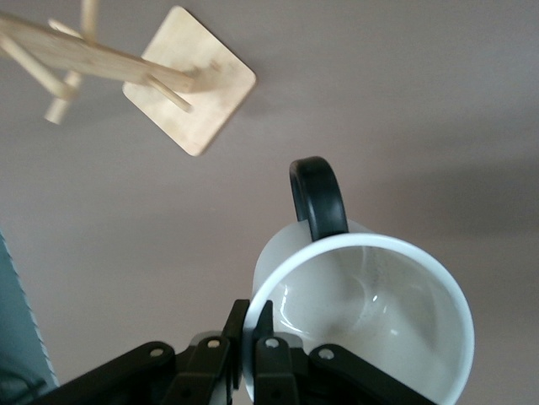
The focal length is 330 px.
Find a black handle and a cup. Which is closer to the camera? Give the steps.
Black handle: pixel (318, 204), depth ≈ 13.1 cm
Cup: pixel (356, 288), depth ≈ 19.1 cm
Comparison: 13.1 < 19.1
Closer to the camera: black handle
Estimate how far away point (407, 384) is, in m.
0.155
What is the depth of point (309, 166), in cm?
13.8
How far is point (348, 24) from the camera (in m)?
0.443
